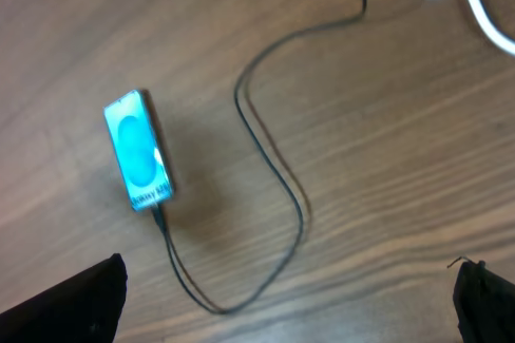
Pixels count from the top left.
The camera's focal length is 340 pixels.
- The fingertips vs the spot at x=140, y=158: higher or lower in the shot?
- Lower
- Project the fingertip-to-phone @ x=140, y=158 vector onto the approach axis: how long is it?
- 31.6 centimetres
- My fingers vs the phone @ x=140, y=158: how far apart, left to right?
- Left by 19.2 centimetres
